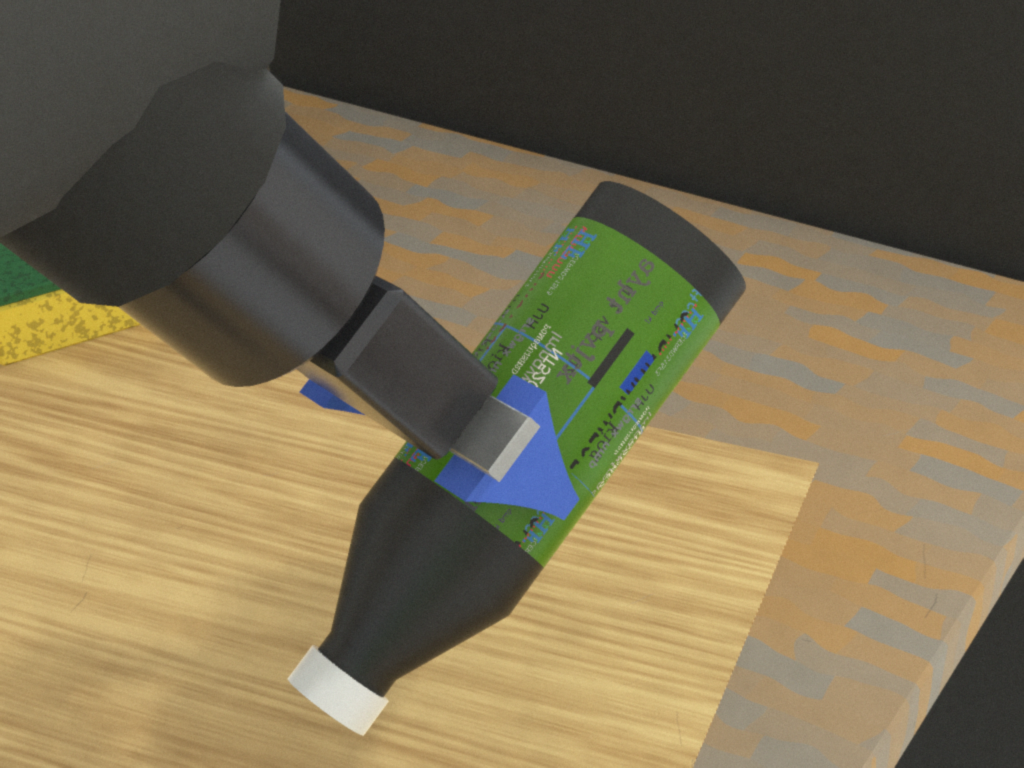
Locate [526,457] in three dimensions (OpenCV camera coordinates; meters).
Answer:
(0.004, 0.021, 0.480)

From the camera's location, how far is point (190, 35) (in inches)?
15.20

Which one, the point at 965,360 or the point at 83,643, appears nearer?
the point at 83,643

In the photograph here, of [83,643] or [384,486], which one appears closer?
[384,486]

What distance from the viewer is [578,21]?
38.27 inches

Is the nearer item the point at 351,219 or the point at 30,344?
the point at 351,219

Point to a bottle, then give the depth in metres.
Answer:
(602, 391), 0.515 metres

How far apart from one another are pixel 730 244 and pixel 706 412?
17.4 cm

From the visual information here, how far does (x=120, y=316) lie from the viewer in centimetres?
82.3

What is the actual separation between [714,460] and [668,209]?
23.5cm

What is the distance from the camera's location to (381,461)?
73.3cm

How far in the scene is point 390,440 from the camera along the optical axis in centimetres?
74.7

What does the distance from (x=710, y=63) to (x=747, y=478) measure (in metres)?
0.31

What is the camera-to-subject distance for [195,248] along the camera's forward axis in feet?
1.33

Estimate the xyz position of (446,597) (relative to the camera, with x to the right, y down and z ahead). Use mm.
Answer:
(-20, 65, 508)

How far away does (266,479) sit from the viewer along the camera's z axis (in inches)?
28.36

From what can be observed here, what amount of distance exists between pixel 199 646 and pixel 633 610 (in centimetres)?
16.6

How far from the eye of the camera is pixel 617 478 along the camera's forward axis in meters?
0.72
